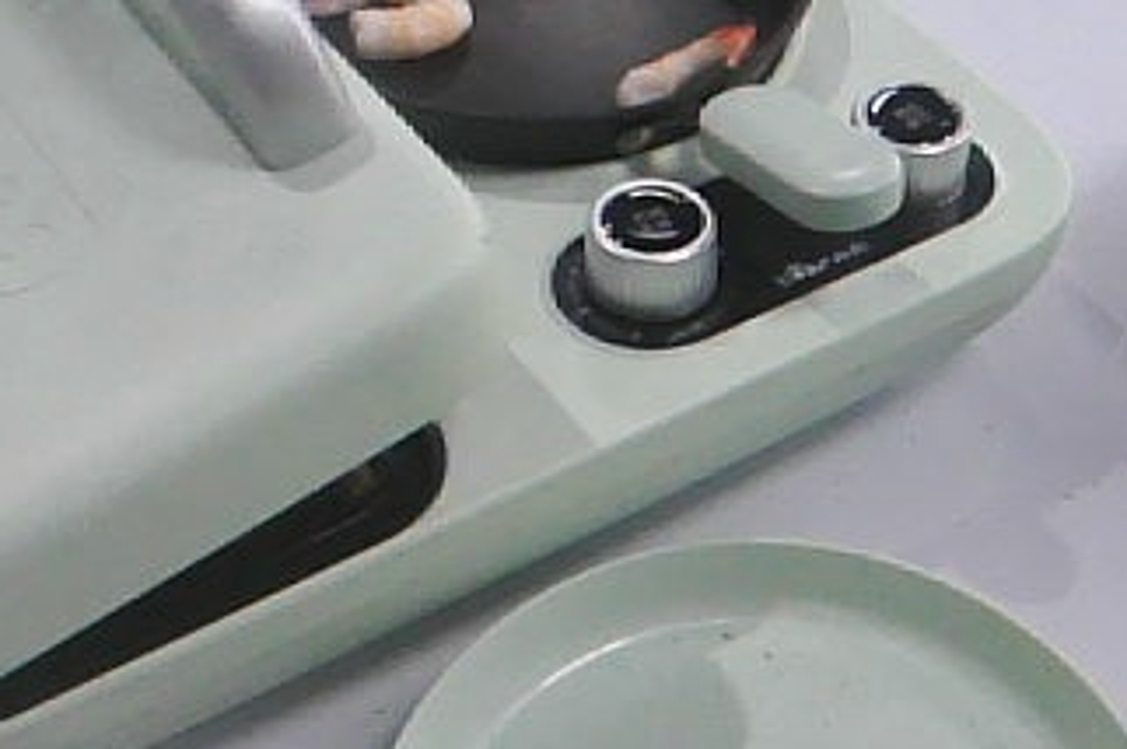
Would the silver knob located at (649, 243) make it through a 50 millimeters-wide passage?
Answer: Yes.
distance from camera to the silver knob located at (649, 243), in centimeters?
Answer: ~42.7 centimeters.
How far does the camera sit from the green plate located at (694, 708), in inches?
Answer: ~16.8 inches.
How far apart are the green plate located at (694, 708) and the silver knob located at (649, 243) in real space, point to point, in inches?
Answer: ~4.6 inches.
